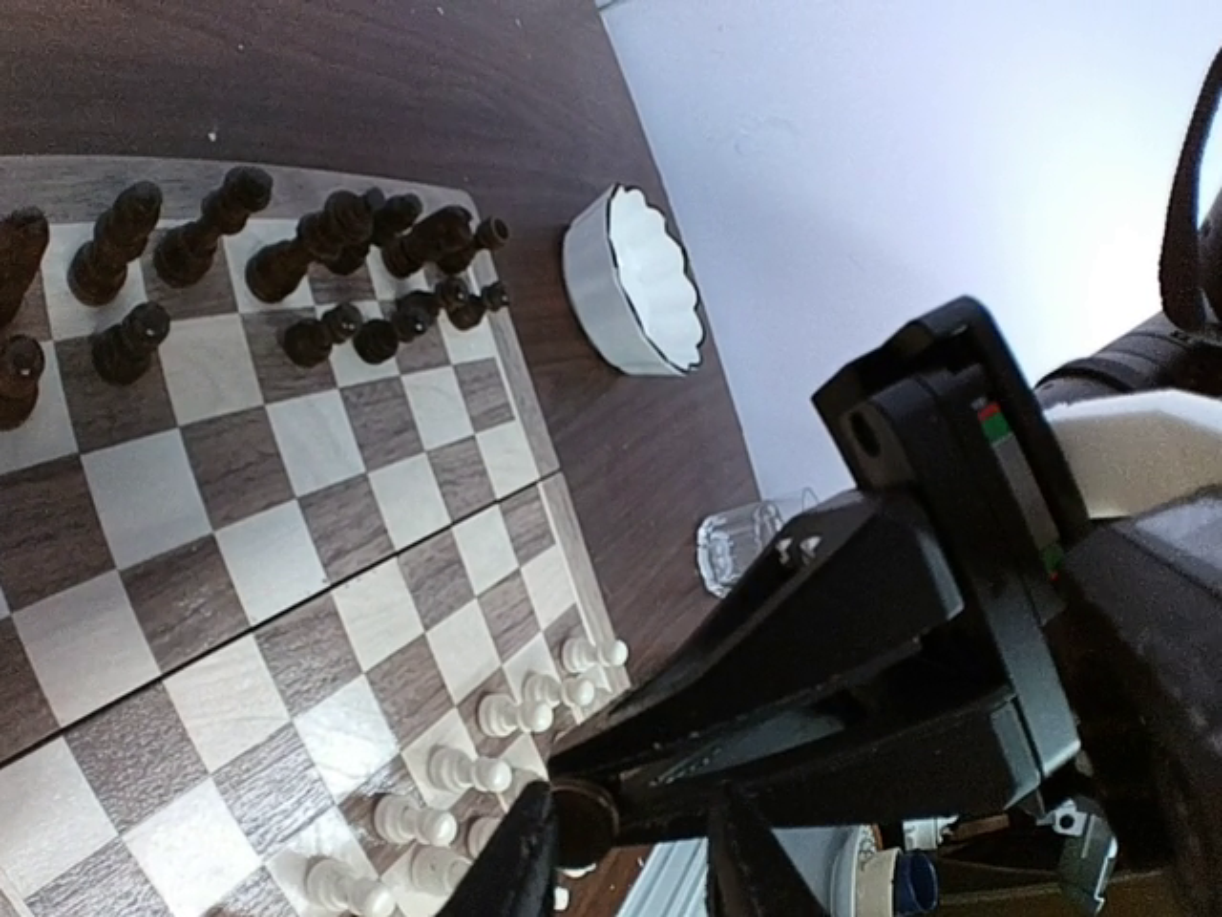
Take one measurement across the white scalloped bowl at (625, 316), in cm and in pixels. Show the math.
Actual size ≈ 12.4 cm
Edge pixels: (593, 203), (672, 375)
Size in pixels = √((672 − 593)² + (375 − 203)²) = 189 px
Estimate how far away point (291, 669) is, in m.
0.160
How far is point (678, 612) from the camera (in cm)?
44.6
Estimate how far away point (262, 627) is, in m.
0.155
